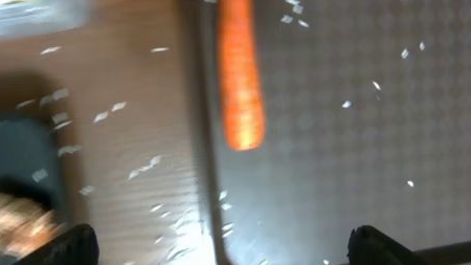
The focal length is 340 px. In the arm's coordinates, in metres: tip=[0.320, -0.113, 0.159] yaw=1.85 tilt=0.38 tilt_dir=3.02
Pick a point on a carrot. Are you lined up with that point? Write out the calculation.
Carrot: at (239, 71)
Spot straight below the gripper: (190, 145)
Error right in the picture ≈ 0.031 m
Error up in the picture ≈ 0.055 m
Picture right, in the arm's axes = (cos(yaw), sin(yaw)) = (cos(1.85), sin(1.85)) = (-0.276, 0.961)
Picture up, in the arm's axes = (-sin(yaw), cos(yaw)) = (-0.961, -0.276)
Move = error right * picture right + error up * picture up = 0.031 * (-0.276, 0.961) + 0.055 * (-0.961, -0.276) = (-0.061, 0.015) m
Target = tip + move = (0.320, -0.113) + (-0.061, 0.015) = (0.259, -0.098) m
Length of the move = sqrt((-0.061)^2 + 0.015^2) = 0.063 m
Lined up (within 0.02 m)? 0.063 >= 0.02, so no
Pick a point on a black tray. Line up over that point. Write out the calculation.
Black tray: at (448, 131)
Spot straight below the gripper: (190, 145)
Error right in the picture ≈ 0.216 m
Error up in the picture ≈ 0.009 m
Picture right, in the arm's axes = (cos(yaw), sin(yaw)) = (cos(1.85), sin(1.85)) = (-0.276, 0.961)
Picture up, in the arm's axes = (-sin(yaw), cos(yaw)) = (-0.961, -0.276)
Move = error right * picture right + error up * picture up = 0.216 * (-0.276, 0.961) + 0.009 * (-0.961, -0.276) = (-0.068, 0.205) m
Target = tip + move = (0.320, -0.113) + (-0.068, 0.205) = (0.252, 0.092) m
Length of the move = sqrt((-0.068)^2 + 0.205^2) = 0.216 m
Lined up to begin with (within 0.02 m)? 0.216 >= 0.02, so no
